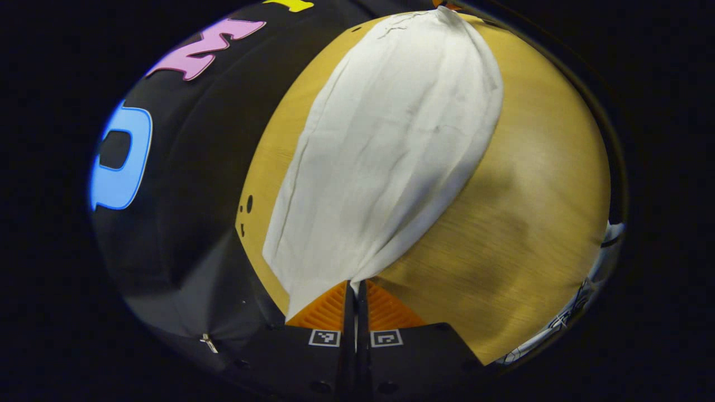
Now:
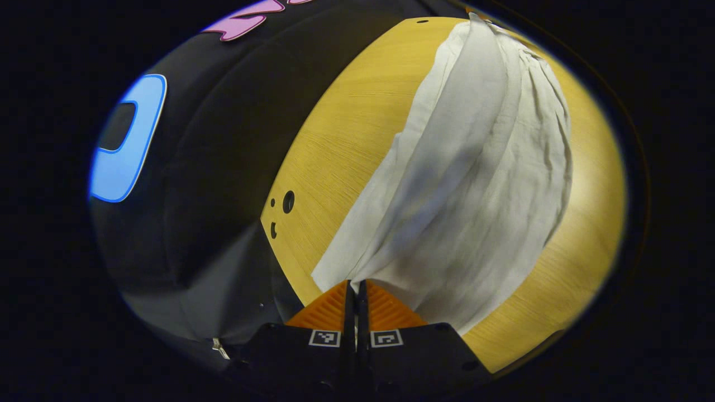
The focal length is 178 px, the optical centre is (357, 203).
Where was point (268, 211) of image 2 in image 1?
[239, 216]
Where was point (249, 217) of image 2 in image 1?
[227, 222]
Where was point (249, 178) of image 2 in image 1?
[222, 189]
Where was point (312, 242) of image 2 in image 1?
[263, 228]
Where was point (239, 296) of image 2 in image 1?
[222, 291]
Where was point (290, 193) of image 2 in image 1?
[250, 197]
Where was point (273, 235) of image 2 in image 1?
[243, 234]
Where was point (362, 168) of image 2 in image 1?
[287, 165]
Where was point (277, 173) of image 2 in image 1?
[243, 184]
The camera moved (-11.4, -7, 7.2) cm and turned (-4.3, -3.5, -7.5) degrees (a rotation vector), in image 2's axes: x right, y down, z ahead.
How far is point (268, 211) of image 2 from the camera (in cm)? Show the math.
In image 1: (239, 216)
Lens distortion: too large to triangulate
Estimated depth ≈ 47.7 cm
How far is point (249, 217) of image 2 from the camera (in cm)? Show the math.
In image 1: (227, 222)
Lens distortion: too large to triangulate
Estimated depth ≈ 49.1 cm
